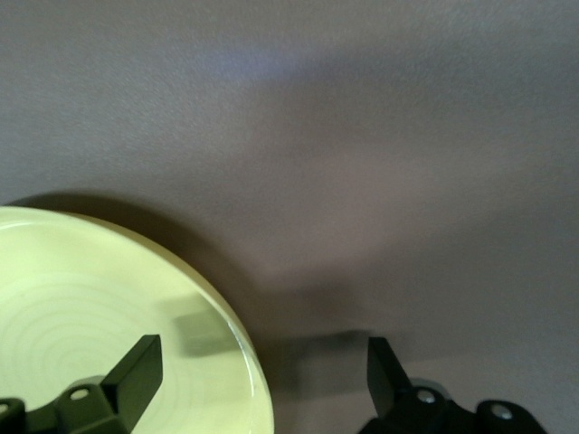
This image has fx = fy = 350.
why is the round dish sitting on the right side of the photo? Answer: it's actually on the left side, down in the lower corner.
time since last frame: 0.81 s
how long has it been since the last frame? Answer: 0.81 s
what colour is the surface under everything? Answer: the surface is grey.
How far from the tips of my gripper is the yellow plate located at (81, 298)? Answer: 85 millimetres
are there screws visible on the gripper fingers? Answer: yes, there are
